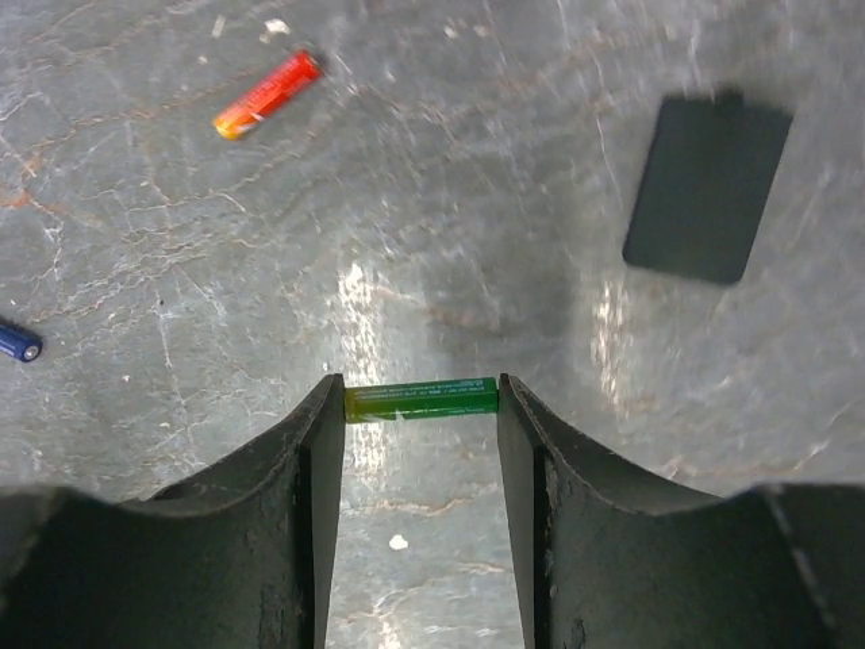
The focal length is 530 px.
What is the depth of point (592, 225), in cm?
18.2
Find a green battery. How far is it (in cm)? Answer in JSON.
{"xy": [464, 395], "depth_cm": 14.8}
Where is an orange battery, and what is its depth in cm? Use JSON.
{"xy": [299, 70], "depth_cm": 18.3}
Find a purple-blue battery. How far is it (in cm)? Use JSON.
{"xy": [19, 344], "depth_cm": 22.6}
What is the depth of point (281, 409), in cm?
21.6
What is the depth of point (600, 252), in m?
0.18
